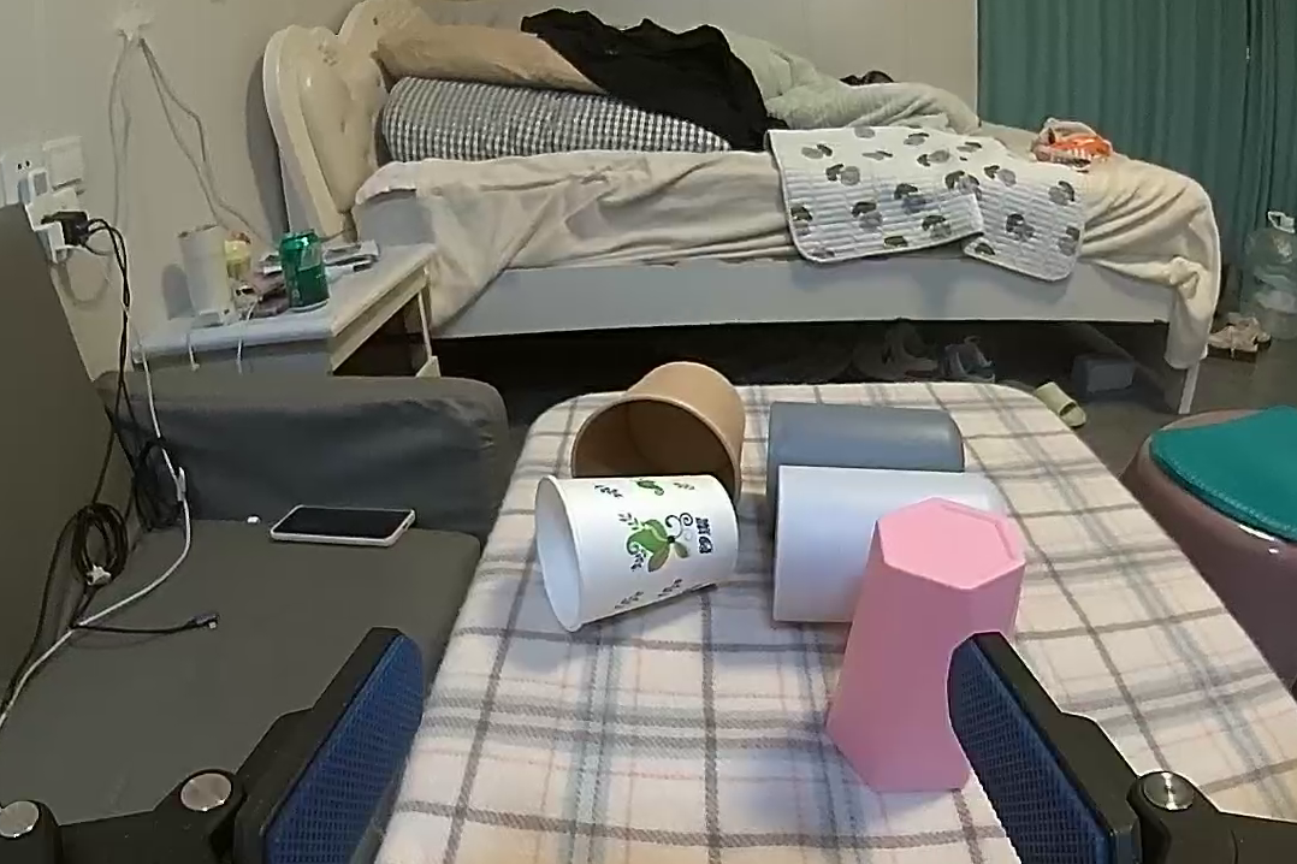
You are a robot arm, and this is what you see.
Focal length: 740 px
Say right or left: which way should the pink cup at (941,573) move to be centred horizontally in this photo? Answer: left
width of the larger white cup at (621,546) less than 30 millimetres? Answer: No
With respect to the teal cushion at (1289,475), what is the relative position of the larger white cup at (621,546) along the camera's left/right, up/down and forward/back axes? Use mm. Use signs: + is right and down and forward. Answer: -561, 14, -180
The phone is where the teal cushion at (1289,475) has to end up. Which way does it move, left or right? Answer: left
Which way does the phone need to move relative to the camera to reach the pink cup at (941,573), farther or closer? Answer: closer
